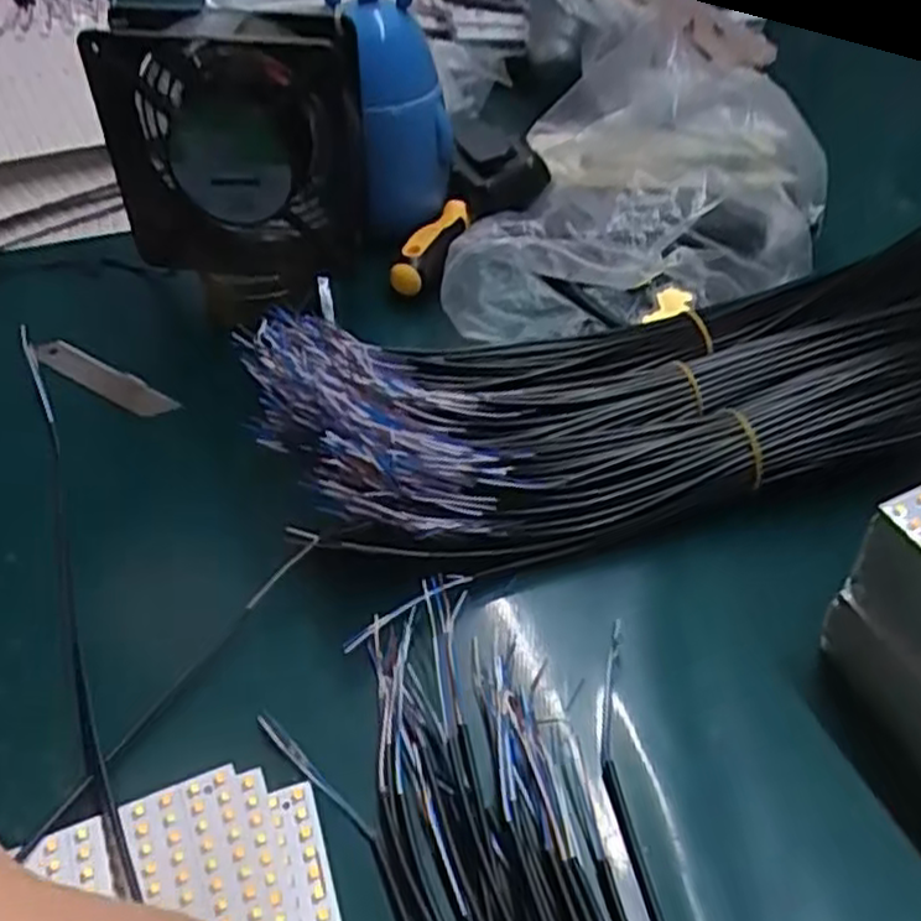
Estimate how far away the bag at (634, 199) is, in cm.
47.1
